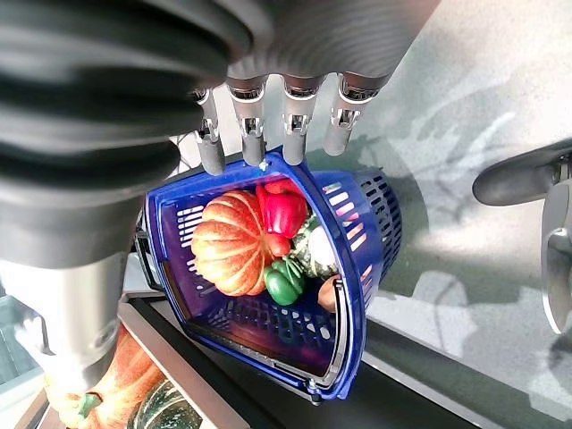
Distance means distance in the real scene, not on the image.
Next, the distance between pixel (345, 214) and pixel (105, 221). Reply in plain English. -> Pixel (105, 221) lies at a distance from pixel (345, 214) of about 0.35 m.
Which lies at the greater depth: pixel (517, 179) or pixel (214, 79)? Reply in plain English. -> Between pixel (214, 79) and pixel (517, 179), the one that lies farther from the camera is pixel (517, 179).
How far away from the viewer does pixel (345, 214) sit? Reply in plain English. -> From the viewpoint of this photo, pixel (345, 214) is 0.39 m away.
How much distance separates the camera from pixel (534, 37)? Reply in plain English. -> The distance from the camera to pixel (534, 37) comes out to 0.44 m.
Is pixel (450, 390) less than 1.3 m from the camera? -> Yes
